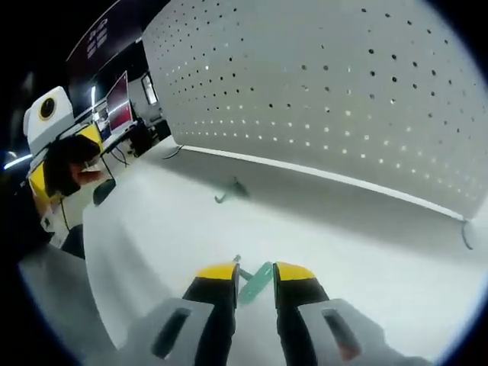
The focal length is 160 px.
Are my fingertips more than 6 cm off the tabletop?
no
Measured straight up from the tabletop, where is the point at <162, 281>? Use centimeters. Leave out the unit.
0.0
